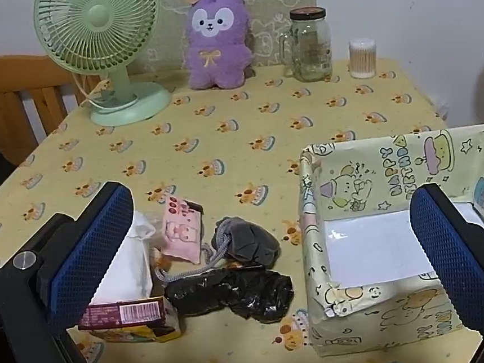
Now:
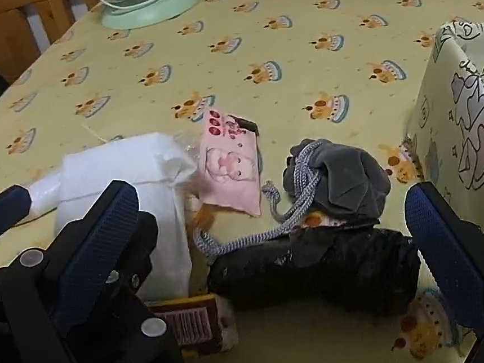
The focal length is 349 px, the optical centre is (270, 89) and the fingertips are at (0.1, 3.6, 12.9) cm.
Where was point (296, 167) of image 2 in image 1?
[217, 233]
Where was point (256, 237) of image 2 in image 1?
[191, 272]
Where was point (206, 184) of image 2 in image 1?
[165, 243]
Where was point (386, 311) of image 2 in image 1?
[266, 319]
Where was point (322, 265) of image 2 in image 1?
[224, 287]
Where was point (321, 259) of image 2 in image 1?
[223, 283]
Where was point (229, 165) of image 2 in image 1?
[180, 232]
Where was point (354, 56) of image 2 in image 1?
[279, 154]
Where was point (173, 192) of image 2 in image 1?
[142, 244]
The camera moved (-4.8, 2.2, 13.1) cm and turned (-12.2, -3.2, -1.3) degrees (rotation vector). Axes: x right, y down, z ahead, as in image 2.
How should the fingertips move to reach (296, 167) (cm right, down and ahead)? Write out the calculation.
Match in image 1: (217, 233)
Lens distortion: too large to triangulate
Depth by eye ≈ 18.9 cm
Right of the camera = (x - centre x) * depth / focal length = (296 - 270) * 18.9 / 349 = 1.4 cm
Down from the camera = (y - centre y) * depth / focal length = (167 - 89) * 18.9 / 349 = 4.2 cm
From the fingertips = (right, down, depth) - fingertips = (1.4, 4.2, 18.9) - (0.1, 3.6, 12.9) = (1.3, 0.6, 6.0) cm
Between the fingers? no
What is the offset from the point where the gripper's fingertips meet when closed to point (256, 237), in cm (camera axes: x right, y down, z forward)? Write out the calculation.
Match in image 1: (191, 272)
Lens distortion: too large to triangulate
Depth by eye ≈ 17.0 cm
Right of the camera ≈ -0.7 cm
Down from the camera ≈ 7.7 cm
From the fingertips = (right, down, depth) - fingertips = (-0.7, 7.7, 17.0) - (0.1, 3.6, 12.9) = (-0.8, 4.1, 4.1) cm
Between the fingers? no
